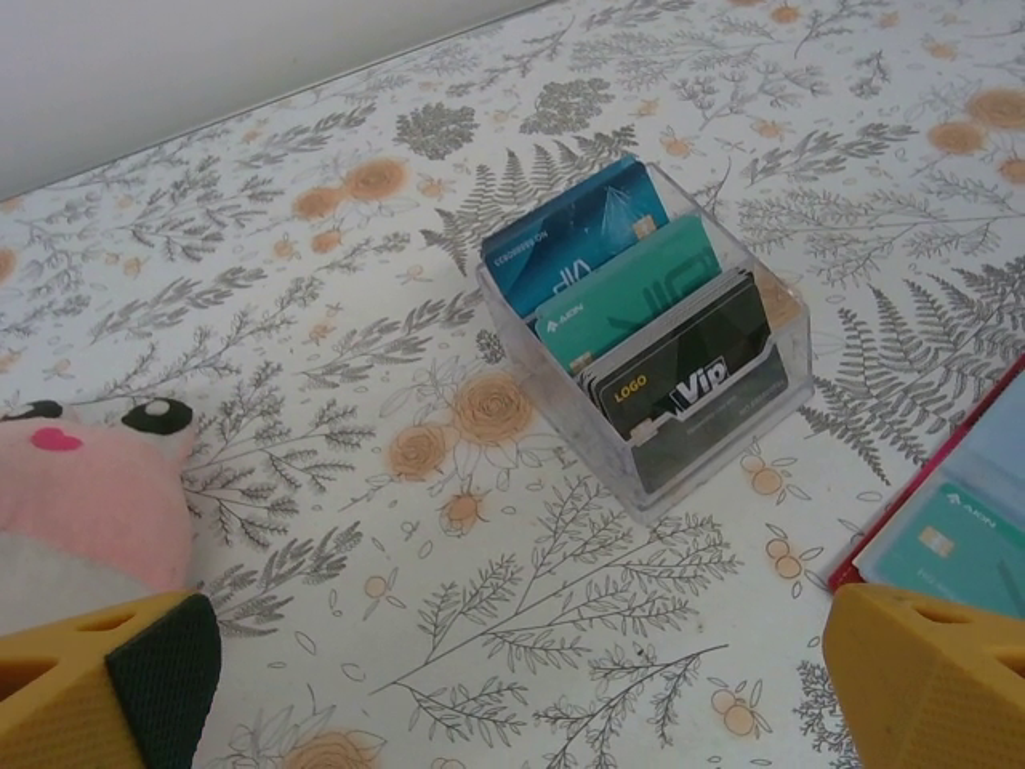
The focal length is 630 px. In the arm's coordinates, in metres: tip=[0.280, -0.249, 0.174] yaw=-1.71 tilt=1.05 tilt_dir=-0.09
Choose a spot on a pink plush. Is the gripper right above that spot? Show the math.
Pink plush: pixel (82, 495)
Spot straight below the gripper: (570, 734)
Offset right in the image ≈ -0.168 m
Offset up in the image ≈ 0.072 m
Image right, in the arm's axes = (cos(yaw), sin(yaw)) = (cos(-1.71), sin(-1.71)) = (-0.139, -0.990)
Image up, in the arm's axes = (-sin(yaw), cos(yaw)) = (0.990, -0.139)
Move = offset right * image right + offset up * image up = -0.168 * (-0.139, -0.990) + 0.072 * (0.990, -0.139) = (0.095, 0.156) m
Target = tip + move = (0.280, -0.249) + (0.095, 0.156) = (0.375, -0.093) m
Distance to move = sqrt(0.095^2 + 0.156^2) = 0.183 m
Lined up (within 0.02 m)? 0.183 >= 0.02, so no
